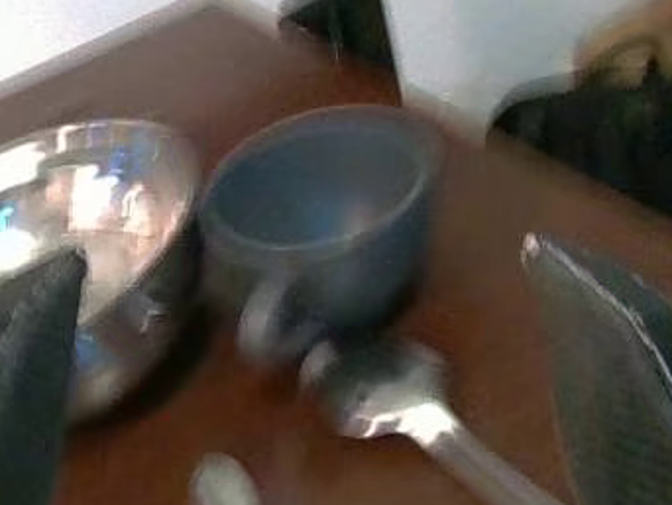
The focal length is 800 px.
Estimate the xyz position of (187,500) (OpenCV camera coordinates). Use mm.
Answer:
(-52, 85, 283)

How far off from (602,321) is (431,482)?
0.608 feet

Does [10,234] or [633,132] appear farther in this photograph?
[633,132]

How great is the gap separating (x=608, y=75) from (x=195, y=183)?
82.3 centimetres

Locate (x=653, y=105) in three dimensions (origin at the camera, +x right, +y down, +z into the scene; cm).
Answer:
(37.4, -17.7, 98.8)

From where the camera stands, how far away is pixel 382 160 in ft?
1.092

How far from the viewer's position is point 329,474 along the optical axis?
27.8cm

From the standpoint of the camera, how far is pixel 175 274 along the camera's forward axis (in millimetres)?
300

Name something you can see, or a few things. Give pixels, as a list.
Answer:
- steel bowl (10, 256)

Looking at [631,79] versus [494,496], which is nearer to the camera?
[494,496]

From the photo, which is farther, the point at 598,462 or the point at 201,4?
the point at 201,4

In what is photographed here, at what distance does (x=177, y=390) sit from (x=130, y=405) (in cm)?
2.0

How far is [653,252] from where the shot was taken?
31.9cm

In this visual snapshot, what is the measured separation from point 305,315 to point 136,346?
0.210 ft

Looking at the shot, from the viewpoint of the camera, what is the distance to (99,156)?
366 millimetres

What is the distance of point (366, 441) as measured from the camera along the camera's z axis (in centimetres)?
28.4

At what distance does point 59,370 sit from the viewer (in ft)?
0.312

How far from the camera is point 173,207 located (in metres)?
0.323
